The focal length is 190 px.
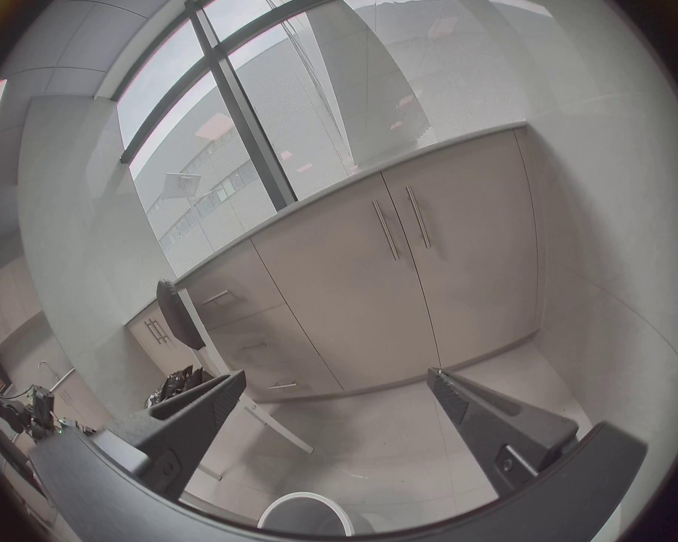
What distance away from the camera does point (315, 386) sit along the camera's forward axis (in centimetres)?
69.7

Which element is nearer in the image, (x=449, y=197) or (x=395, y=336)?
(x=449, y=197)

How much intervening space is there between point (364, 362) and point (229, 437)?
0.886m

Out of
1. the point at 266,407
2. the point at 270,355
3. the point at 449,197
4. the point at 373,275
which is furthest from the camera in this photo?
the point at 266,407

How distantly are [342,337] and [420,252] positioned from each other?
340mm

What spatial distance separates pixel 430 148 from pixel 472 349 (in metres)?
0.615

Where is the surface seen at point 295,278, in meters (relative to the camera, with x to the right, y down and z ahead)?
(-0.121, 0.022, 0.524)

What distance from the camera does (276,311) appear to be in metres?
0.576

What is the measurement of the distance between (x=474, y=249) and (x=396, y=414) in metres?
0.637

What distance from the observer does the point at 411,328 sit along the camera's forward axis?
1.767ft

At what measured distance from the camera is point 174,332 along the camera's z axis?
1.687 feet

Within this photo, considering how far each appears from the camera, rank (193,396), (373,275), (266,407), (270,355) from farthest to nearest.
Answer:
(266,407) → (270,355) → (373,275) → (193,396)

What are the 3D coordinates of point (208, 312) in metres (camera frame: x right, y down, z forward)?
(-0.486, 0.152, 0.619)

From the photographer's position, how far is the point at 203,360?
0.613 meters

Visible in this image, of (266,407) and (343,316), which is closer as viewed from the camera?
(343,316)

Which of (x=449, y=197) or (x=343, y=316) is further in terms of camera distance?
(x=343, y=316)

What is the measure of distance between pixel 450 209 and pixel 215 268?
676 mm

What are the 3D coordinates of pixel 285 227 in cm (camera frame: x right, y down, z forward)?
(-13.5, -11.1, 47.2)

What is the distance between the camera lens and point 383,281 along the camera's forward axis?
49.5cm

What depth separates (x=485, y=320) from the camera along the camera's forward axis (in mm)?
497

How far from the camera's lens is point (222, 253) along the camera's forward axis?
51.0 centimetres

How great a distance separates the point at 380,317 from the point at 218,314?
563mm

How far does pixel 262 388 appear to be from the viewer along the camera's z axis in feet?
2.491
